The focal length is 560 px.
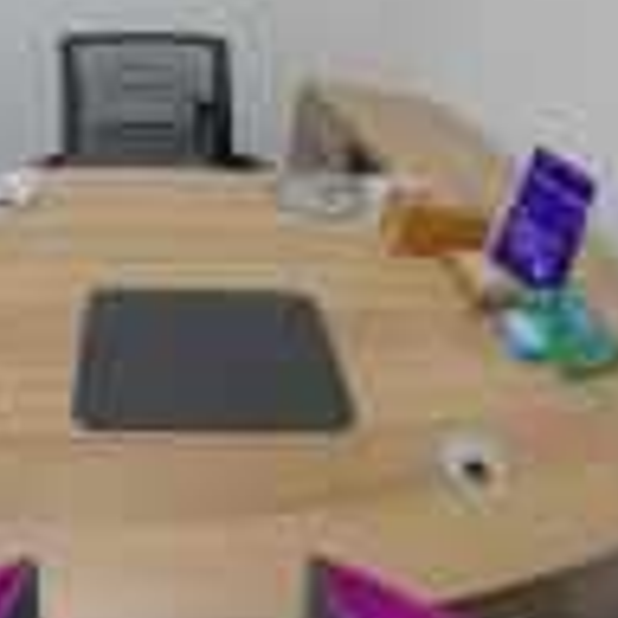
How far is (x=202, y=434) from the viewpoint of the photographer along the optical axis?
46.7 cm

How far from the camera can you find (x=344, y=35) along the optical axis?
1873 mm

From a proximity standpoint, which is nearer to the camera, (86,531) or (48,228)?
(86,531)

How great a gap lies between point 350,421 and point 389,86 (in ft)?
5.930

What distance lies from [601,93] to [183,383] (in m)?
1.184

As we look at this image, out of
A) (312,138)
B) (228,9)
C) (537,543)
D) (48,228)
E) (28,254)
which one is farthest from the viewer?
(228,9)

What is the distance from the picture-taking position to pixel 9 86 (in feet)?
5.397

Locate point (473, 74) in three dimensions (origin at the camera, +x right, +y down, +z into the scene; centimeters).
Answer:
(55.3, -73.6, 162.4)

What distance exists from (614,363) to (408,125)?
3.075ft

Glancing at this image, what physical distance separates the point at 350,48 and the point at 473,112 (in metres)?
0.549

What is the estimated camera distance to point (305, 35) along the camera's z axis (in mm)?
1843

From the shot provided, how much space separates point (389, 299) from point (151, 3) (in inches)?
59.01

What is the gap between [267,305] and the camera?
635mm

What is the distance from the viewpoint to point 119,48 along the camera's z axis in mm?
1234

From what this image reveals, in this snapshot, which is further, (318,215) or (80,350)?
(318,215)

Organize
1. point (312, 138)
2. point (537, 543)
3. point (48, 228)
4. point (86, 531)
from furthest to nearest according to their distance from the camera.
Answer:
1. point (312, 138)
2. point (48, 228)
3. point (537, 543)
4. point (86, 531)

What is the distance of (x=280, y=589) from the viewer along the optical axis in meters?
0.365

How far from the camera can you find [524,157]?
1435mm

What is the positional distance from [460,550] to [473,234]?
512 mm

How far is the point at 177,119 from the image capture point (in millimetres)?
1229

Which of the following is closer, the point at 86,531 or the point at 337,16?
the point at 86,531

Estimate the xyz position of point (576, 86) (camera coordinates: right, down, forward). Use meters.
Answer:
(0.696, -0.549, 1.200)

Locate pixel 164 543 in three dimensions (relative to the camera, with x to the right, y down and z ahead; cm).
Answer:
(-9.9, 16.9, 37.2)
